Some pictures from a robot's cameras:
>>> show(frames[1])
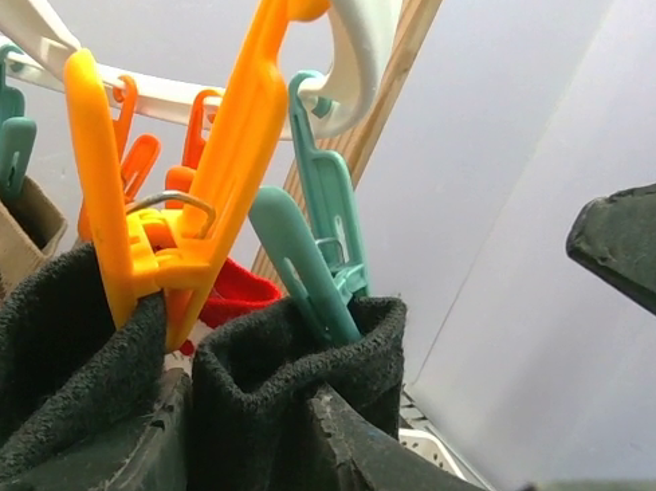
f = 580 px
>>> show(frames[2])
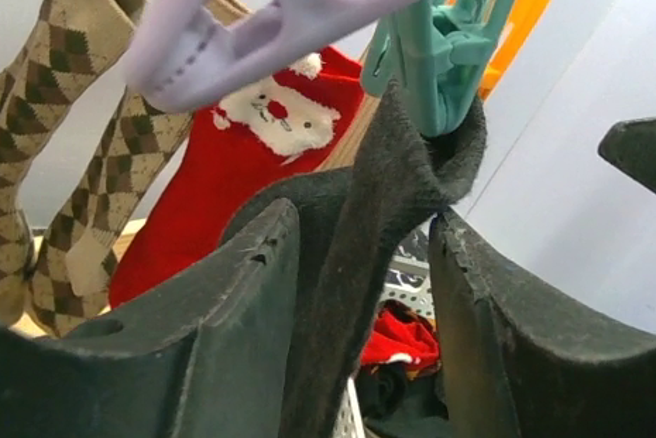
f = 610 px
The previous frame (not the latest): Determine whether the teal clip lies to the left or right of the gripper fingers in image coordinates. left
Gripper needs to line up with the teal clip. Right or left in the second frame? right
